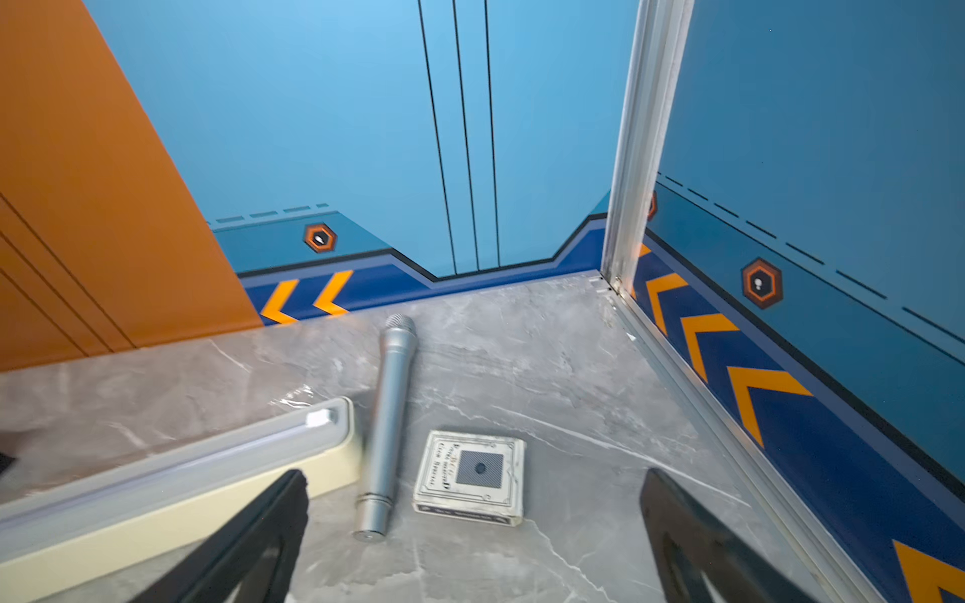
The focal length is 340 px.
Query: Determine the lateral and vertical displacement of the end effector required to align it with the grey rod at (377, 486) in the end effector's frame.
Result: left 85 millimetres, down 184 millimetres
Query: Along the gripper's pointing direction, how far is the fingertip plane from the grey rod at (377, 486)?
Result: 131 millimetres
